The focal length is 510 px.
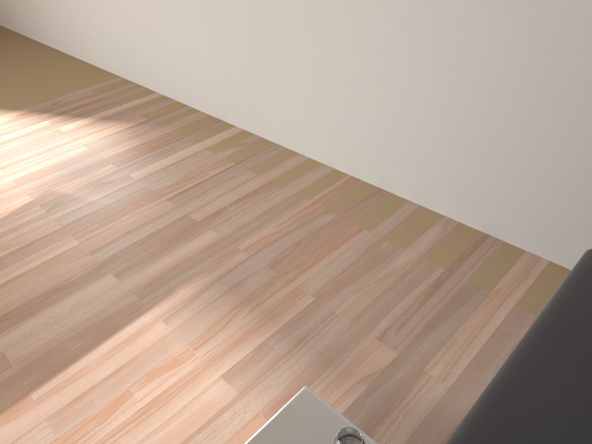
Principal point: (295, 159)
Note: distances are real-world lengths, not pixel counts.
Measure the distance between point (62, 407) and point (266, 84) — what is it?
1680 mm

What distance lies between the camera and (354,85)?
219 cm

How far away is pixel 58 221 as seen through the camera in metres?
2.25

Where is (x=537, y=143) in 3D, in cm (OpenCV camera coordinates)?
(81, -5, 170)

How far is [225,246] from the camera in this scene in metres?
2.03

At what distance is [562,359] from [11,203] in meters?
2.39

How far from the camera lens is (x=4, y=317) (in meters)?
1.77

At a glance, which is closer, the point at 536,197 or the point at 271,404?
the point at 271,404

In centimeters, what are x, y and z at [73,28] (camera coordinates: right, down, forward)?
(-180, -106, 412)

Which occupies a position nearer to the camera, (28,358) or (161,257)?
(28,358)

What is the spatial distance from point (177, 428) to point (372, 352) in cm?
59

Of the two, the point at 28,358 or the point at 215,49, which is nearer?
the point at 28,358

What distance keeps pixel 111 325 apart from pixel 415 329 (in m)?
1.00

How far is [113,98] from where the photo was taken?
3.47 m

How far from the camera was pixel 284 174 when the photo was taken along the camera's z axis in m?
2.48

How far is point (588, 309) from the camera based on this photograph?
814 millimetres

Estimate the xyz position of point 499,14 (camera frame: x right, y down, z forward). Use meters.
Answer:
(0.65, -0.46, 1.62)

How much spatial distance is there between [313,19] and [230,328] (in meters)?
1.31

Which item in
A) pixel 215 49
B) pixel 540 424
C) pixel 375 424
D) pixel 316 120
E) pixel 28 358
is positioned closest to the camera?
pixel 540 424

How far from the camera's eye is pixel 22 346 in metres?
1.65

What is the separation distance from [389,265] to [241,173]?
935mm

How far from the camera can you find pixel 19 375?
5.09 ft

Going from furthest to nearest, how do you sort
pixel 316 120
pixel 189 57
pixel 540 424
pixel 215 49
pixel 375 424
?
1. pixel 189 57
2. pixel 215 49
3. pixel 316 120
4. pixel 375 424
5. pixel 540 424
